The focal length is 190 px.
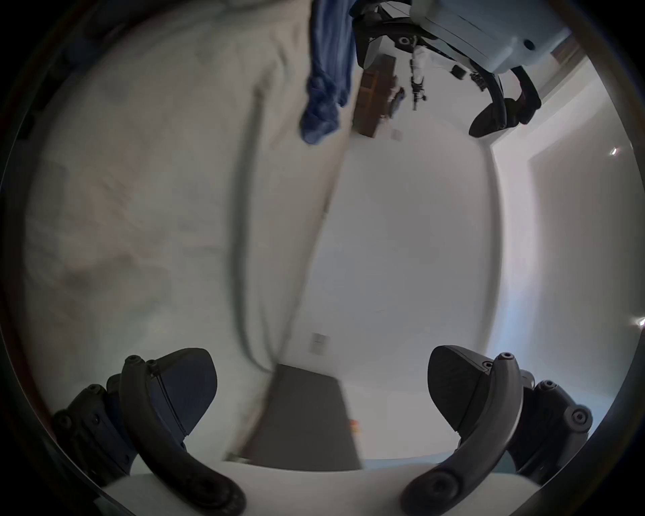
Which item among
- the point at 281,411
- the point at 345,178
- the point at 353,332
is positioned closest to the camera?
the point at 281,411

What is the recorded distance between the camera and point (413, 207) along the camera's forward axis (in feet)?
5.486

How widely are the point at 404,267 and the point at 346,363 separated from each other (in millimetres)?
949

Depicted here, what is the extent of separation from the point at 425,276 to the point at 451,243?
0.489 meters

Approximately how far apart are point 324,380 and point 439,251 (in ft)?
5.102

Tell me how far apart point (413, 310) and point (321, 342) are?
824 millimetres

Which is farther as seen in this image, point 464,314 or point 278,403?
point 464,314

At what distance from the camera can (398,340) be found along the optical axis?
1.434 metres

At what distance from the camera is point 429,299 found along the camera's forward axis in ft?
4.965

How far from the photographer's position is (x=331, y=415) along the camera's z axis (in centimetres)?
96.5

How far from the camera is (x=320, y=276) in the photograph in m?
1.504

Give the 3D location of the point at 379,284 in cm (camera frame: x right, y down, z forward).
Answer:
(46.6, 21.1, 151.8)

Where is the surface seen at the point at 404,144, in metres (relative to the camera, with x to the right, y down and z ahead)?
(0.951, -1.322, 1.823)

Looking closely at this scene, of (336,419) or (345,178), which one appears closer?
(336,419)

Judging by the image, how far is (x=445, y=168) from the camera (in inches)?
71.12

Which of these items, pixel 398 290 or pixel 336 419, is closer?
pixel 336 419

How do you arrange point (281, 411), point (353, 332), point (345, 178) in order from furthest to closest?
point (345, 178) > point (353, 332) > point (281, 411)

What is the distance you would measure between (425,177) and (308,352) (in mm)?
2071

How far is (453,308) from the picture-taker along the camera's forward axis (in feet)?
4.946

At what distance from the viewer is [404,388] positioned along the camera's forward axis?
1.343 meters

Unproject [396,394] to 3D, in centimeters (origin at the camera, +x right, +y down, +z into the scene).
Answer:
(65.7, 120.7, 132.9)

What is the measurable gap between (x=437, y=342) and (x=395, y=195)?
1446 millimetres

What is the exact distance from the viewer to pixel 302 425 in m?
0.801
